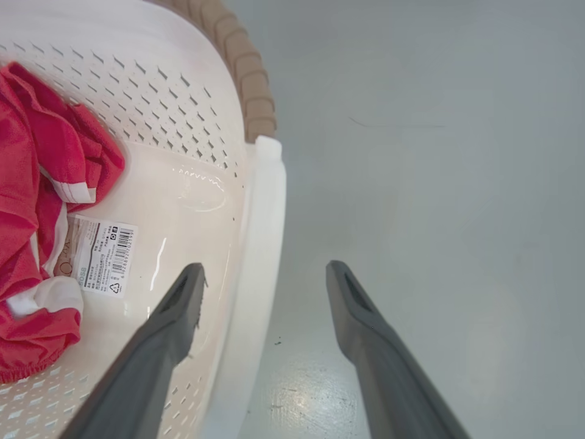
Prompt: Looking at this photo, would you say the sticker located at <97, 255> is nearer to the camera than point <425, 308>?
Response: yes

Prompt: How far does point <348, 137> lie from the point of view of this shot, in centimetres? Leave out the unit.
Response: 24.9

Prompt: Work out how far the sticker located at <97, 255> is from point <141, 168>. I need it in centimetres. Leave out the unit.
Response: 7.2

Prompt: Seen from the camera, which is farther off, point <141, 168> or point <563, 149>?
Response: point <563, 149>

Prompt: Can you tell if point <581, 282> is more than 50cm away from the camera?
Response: no

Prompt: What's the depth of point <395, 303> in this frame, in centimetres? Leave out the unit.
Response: 23.4

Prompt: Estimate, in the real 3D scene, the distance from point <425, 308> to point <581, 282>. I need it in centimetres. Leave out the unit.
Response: 12.0

